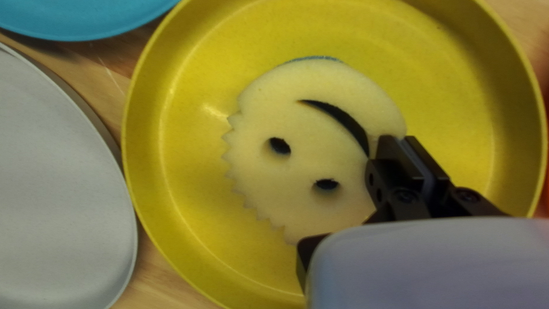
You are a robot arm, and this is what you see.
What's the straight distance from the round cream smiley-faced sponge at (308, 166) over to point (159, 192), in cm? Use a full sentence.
The distance from the round cream smiley-faced sponge at (308, 166) to point (159, 192) is 11.9 cm.
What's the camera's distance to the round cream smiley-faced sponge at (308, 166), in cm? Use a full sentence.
From the viewpoint of this photo, the round cream smiley-faced sponge at (308, 166) is 16.5 cm away.
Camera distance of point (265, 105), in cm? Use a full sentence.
Seen from the camera, point (265, 105) lies at a depth of 15.4 cm.
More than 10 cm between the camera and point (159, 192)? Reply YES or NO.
YES
